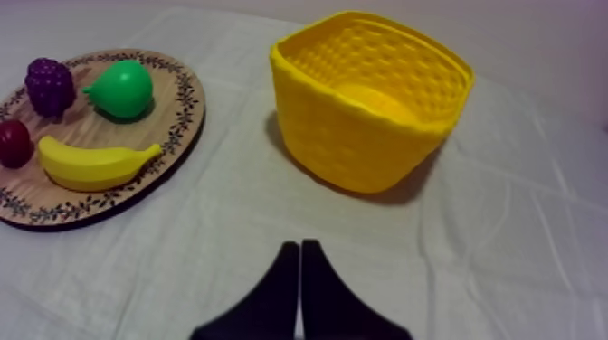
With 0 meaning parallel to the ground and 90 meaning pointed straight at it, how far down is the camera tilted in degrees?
around 47 deg

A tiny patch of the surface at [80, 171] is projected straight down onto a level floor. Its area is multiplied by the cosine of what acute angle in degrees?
around 56 deg

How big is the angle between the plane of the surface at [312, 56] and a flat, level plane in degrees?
around 78 deg

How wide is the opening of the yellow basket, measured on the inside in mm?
around 209 millimetres

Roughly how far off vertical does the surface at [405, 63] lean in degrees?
around 7 deg

